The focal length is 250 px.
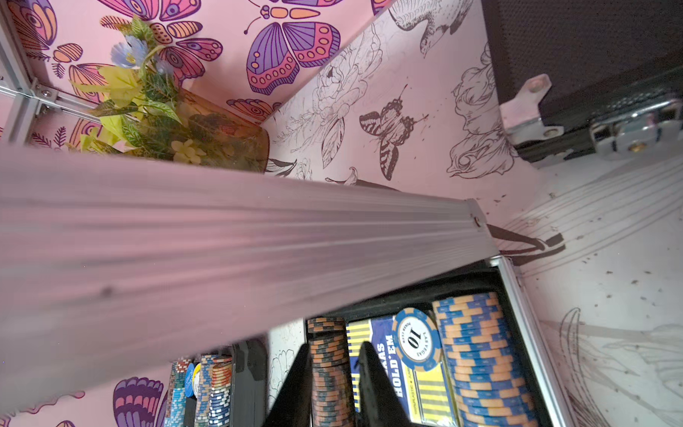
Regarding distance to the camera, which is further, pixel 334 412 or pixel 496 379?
pixel 334 412

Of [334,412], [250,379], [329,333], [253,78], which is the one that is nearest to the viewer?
[334,412]

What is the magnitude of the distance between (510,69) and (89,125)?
2.639 ft

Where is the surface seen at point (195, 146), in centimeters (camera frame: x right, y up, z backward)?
(-24.8, 10.7, -42.4)

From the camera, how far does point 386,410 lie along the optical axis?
0.07m

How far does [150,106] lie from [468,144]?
41.9 cm

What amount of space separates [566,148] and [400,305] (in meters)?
0.14

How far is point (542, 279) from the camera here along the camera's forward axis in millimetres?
162

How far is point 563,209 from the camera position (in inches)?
6.29

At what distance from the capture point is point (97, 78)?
49.1cm

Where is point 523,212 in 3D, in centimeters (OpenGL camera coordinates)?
(12.2, 0.0, -17.5)

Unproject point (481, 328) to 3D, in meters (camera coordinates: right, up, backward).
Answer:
(0.078, -0.060, -0.144)

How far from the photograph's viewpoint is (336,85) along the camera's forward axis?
367 mm

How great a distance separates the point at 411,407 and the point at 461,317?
8.2 centimetres

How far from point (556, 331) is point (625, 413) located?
0.126 feet

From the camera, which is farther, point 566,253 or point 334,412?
point 334,412

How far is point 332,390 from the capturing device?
0.705 feet

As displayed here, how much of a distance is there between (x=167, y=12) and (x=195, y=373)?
524 millimetres

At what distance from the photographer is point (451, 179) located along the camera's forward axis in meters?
0.22

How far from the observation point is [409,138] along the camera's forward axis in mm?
255

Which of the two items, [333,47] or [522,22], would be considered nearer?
[522,22]

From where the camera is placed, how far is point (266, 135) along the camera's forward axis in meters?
0.52

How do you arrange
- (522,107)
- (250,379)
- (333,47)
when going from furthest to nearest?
(333,47) → (250,379) → (522,107)
